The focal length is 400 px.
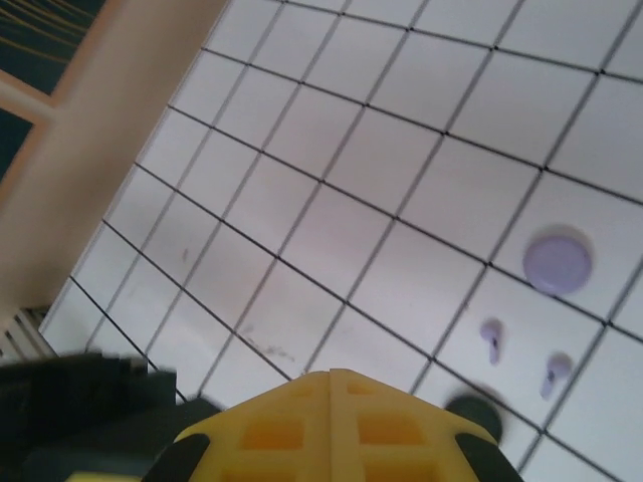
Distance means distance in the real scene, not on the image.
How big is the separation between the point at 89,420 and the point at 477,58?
1.452 feet

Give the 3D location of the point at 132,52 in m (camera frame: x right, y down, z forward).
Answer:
(-0.279, -0.284, 0.581)

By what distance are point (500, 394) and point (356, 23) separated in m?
0.438

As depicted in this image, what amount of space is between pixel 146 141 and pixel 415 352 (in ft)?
1.629

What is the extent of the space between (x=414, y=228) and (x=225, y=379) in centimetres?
26.6

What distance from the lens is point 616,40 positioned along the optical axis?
356mm

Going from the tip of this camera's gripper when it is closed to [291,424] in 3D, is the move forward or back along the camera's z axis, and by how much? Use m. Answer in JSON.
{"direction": "back", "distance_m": 0.023}

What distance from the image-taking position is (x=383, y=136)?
433mm

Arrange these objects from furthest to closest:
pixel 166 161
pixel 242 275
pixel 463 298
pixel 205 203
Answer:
pixel 166 161 → pixel 205 203 → pixel 242 275 → pixel 463 298

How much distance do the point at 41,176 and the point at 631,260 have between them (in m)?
0.707

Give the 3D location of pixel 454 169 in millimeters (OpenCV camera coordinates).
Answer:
(132, -75, 391)

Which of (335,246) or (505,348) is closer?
(505,348)

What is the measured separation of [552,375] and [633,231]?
133 millimetres

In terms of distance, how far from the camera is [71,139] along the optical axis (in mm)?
573

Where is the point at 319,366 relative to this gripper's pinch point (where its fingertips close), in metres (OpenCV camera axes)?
(-0.003, 0.088, 0.310)

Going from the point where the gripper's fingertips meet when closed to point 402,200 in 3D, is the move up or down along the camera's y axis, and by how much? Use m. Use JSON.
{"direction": "up", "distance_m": 0.080}

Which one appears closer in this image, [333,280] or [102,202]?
[333,280]

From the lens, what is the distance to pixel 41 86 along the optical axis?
20.52 inches

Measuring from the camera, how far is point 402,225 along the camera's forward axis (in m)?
0.401

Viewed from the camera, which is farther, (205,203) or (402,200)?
(205,203)

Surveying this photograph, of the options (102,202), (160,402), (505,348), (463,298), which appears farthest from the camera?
(102,202)

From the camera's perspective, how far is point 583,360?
312mm

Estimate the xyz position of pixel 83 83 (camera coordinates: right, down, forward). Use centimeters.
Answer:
(-33.5, -22.8, 55.4)

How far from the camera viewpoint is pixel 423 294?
0.376 metres

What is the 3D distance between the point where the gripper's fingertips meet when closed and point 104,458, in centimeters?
6.3

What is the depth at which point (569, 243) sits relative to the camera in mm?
319

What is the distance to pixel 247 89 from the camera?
1.754ft
